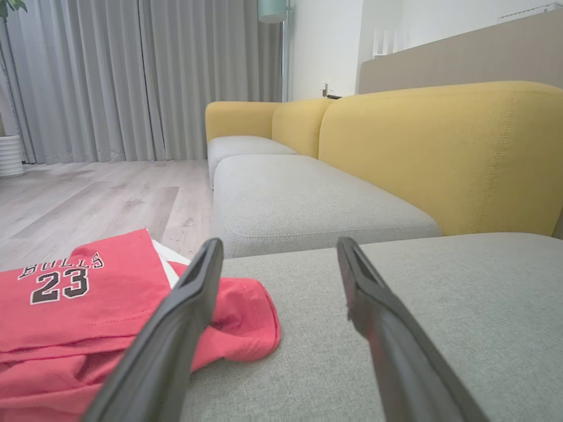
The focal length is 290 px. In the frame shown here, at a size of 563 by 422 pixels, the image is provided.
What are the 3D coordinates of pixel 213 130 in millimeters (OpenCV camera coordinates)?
(-645, -761, 2763)

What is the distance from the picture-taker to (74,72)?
2937 millimetres

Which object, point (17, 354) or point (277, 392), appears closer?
point (17, 354)

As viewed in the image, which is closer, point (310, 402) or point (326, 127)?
point (310, 402)

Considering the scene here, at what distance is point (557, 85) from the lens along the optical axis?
795 mm

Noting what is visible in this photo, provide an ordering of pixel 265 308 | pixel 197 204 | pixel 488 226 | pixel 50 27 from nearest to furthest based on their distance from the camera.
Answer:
pixel 265 308 → pixel 488 226 → pixel 197 204 → pixel 50 27

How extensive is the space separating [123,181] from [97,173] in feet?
1.647

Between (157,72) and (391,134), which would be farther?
(157,72)

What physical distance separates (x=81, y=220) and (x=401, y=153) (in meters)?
1.635

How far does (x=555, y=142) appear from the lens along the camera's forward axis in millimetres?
667

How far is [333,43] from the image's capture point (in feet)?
6.966

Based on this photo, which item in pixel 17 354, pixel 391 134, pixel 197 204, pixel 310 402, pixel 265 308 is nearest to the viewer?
pixel 17 354

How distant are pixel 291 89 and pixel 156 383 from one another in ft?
11.121

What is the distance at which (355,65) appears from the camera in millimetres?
1842

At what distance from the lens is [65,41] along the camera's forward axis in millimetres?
2853

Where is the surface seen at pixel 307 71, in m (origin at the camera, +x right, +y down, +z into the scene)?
(0.239, -1.274, 2.675)

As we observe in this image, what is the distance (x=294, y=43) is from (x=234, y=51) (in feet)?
2.468

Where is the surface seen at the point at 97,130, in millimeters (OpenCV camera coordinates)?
(-2029, -891, 3146)

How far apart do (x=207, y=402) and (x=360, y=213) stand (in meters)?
0.579

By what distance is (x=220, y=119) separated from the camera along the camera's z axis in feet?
9.003

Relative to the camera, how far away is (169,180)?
8.101 ft

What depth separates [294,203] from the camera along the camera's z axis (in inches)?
29.26

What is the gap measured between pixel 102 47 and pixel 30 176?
4.949ft
